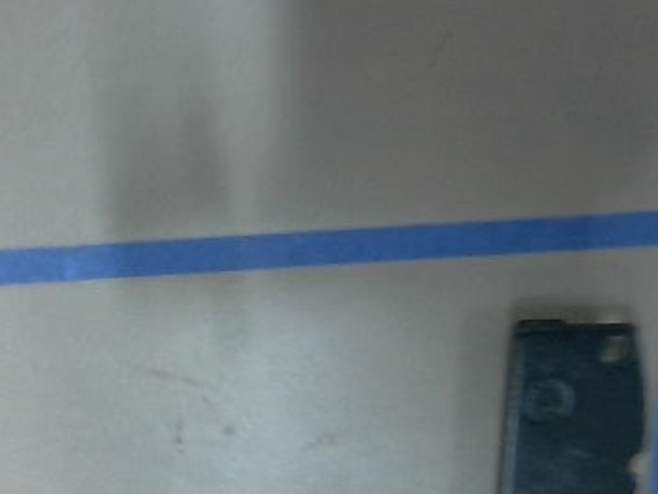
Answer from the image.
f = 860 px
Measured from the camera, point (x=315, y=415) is 25.9 centimeters away.
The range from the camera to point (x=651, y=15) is 22.9 centimeters.
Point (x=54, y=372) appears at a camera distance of 25.0 centimeters.
